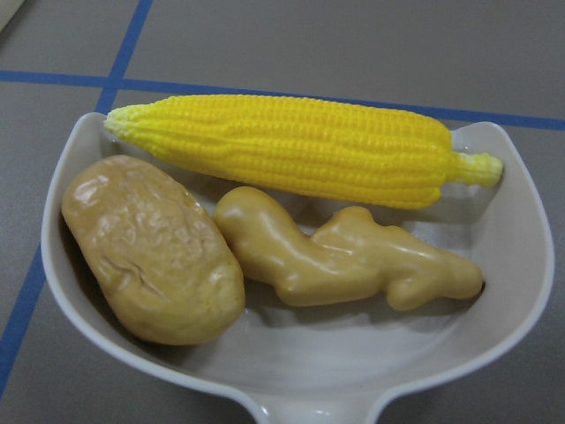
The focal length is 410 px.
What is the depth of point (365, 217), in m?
0.188
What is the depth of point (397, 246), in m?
0.180
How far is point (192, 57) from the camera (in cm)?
29.1
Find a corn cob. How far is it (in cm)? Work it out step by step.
Pixel: (305, 146)
Edge pixels: (106, 119), (500, 172)
Apparent size = sqrt((500 - 106)^2 + (172 - 119)^2) = 398 px
True size: about 20.1 cm
Distance from the camera = focal length * true size / apparent size = 410 * 20.1 / 398 = 20.7 cm
